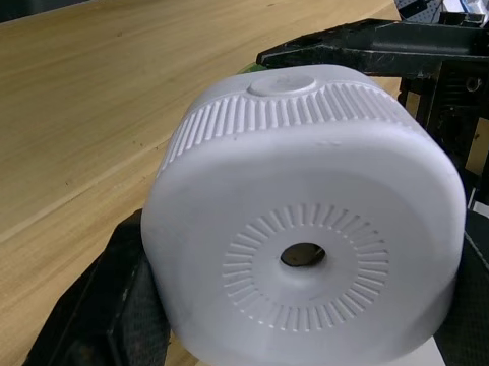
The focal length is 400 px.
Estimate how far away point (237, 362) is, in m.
0.081
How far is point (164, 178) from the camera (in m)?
0.065
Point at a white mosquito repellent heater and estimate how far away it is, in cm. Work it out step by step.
Position in the image: (304, 212)
Edges: (151, 191), (459, 256)
Apparent span = sqrt((459 - 151)**2 + (256 - 191)**2) = 315 px
Real span ~ 5.4 cm
Distance from the camera = focal length * real span / apparent span = 400 * 5.4 / 315 = 6.9 cm
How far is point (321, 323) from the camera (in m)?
0.080
